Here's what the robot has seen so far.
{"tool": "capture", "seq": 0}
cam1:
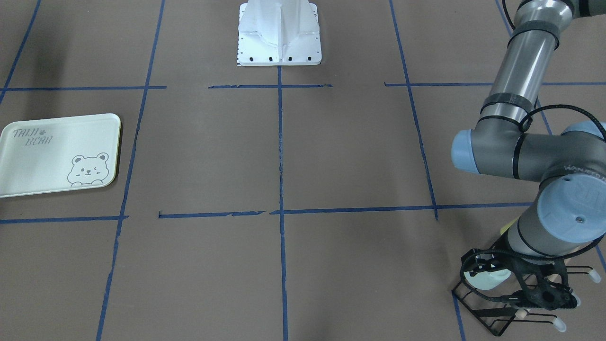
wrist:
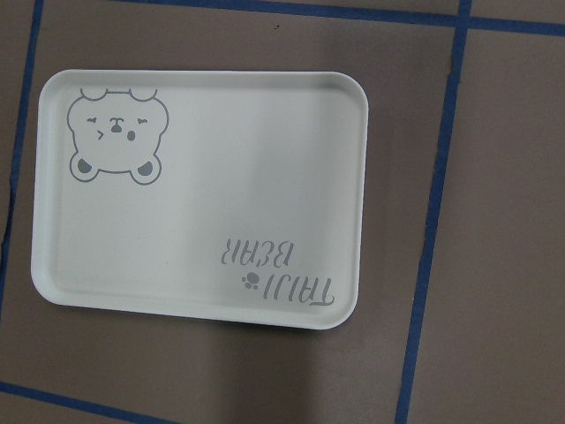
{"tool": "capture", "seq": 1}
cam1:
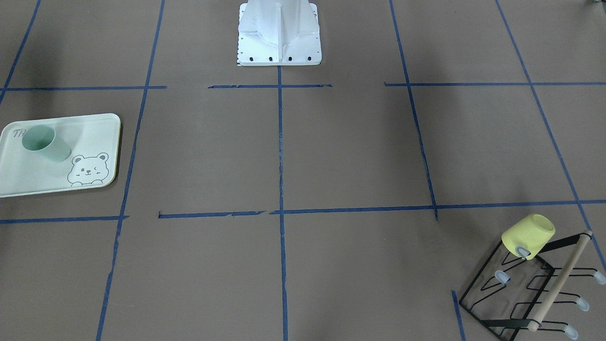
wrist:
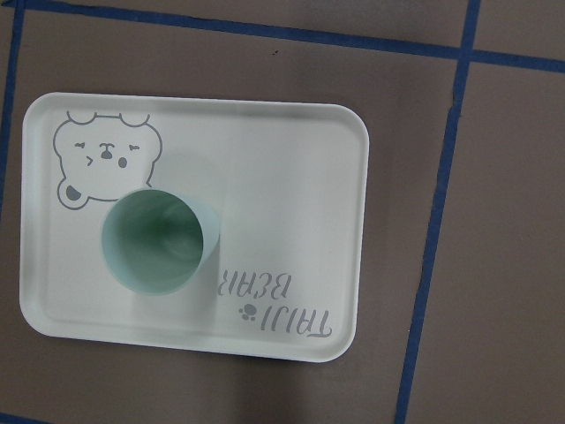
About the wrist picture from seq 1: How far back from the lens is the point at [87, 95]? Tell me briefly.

Roughly 14.1 inches.

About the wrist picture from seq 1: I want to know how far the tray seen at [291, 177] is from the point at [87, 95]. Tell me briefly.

About 7.6 inches apart.

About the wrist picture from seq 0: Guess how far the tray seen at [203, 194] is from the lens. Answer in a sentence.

The camera is 14.8 inches from the tray seen at [203, 194].

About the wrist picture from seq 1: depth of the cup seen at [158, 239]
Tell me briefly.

Approximately 14.3 inches.

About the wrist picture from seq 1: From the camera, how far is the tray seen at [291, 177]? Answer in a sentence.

The tray seen at [291, 177] sits about 14.1 inches away.

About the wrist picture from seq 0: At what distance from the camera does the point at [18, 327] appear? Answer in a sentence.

I'd say 15.9 inches.

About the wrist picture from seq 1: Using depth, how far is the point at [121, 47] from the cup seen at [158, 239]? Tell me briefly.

~7.0 inches

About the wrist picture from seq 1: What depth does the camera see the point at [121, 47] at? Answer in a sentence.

It's roughly 14.5 inches from the lens.

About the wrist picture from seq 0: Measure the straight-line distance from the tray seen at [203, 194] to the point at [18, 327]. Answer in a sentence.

It comes to 9.1 inches.

